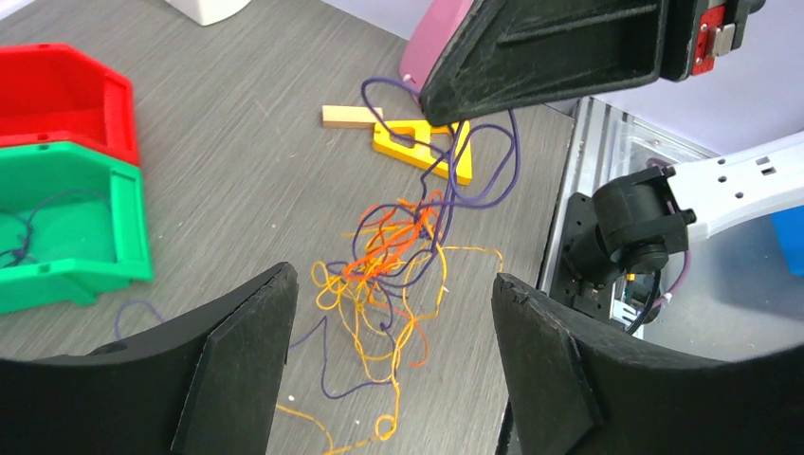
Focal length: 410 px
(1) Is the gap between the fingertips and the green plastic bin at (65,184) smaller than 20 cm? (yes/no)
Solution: No
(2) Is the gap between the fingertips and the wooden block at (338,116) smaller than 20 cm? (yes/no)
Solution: No
